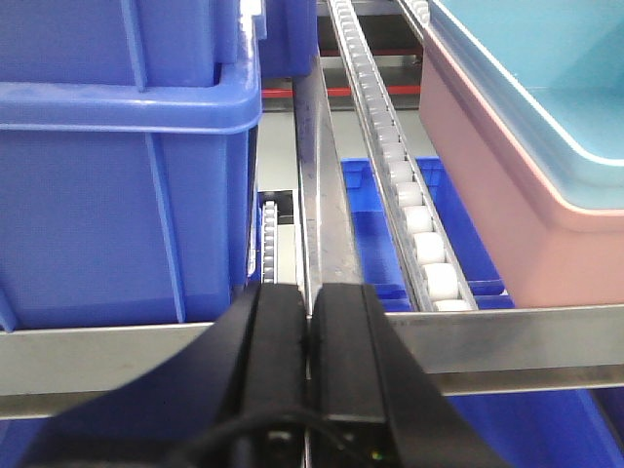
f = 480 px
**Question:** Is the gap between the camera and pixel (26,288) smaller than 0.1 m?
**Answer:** No

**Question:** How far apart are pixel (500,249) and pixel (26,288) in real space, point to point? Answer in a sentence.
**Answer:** A straight line from pixel (500,249) to pixel (26,288) would be 0.309 m long.

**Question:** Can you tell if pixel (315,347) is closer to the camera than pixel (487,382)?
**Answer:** Yes

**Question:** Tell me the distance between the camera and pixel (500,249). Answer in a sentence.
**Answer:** Pixel (500,249) lies at roughly 0.344 m from the camera.

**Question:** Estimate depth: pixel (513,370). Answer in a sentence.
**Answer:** Relative to the camera, pixel (513,370) sits at a depth of 0.343 m.

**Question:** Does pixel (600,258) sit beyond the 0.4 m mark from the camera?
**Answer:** No

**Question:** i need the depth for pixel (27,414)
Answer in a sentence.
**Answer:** By my estimate, pixel (27,414) is 0.341 m from the camera.

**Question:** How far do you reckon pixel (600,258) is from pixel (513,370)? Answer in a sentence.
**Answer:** The Euclidean distance from pixel (600,258) to pixel (513,370) measures 0.110 m.

